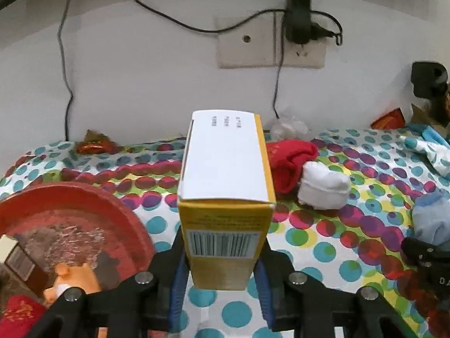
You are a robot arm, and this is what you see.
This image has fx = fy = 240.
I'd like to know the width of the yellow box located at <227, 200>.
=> About 0.028 m.
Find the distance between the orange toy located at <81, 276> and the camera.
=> About 0.152 m.
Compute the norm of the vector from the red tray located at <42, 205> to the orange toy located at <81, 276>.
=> About 0.172 m.
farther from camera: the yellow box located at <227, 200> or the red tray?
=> The red tray.
